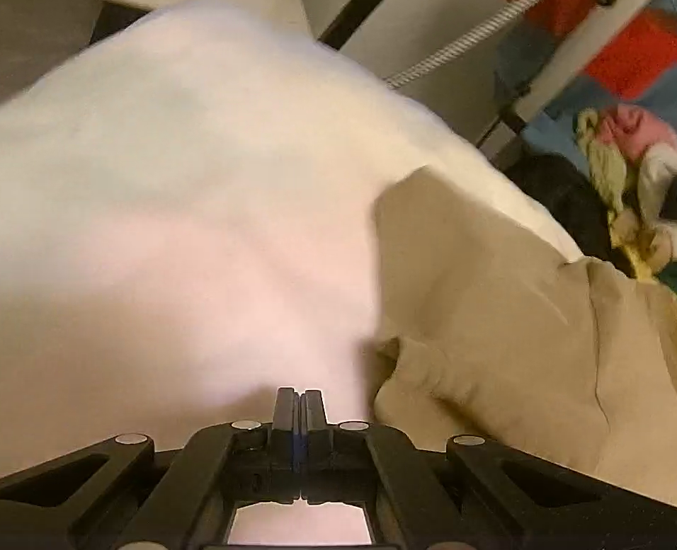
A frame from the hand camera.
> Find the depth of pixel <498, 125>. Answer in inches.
Estimated at 31.2 in.
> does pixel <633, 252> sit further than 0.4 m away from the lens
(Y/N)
Y
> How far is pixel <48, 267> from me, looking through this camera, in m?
That's 0.164 m.
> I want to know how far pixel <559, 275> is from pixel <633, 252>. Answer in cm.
About 79.0 cm apart.
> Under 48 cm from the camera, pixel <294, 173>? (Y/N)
Y
